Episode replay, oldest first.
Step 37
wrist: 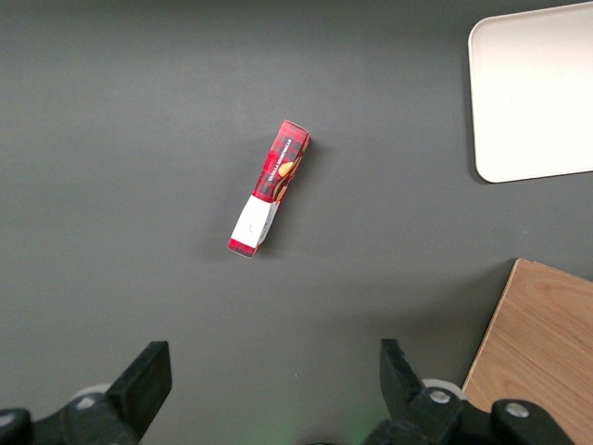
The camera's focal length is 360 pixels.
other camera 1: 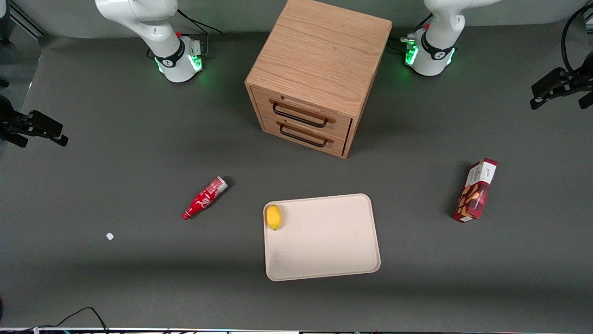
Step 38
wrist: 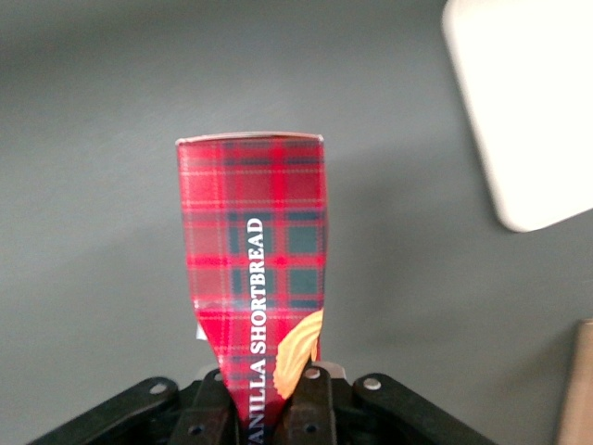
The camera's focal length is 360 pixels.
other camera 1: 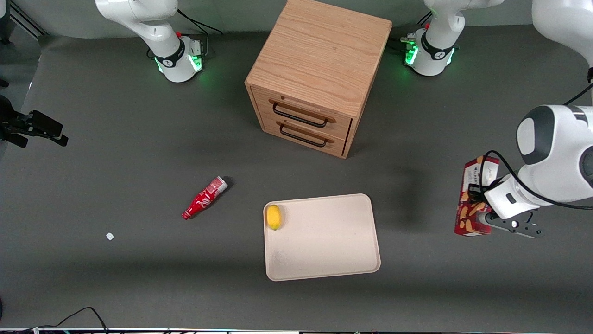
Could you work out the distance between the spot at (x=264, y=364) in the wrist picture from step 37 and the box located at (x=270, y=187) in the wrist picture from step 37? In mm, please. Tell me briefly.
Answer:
Looks like 347 millimetres.
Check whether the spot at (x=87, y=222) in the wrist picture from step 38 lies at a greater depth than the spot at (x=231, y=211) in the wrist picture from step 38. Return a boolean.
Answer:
True
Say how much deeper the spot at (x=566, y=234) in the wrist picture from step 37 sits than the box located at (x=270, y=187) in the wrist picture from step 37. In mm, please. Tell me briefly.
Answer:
Approximately 95 millimetres.
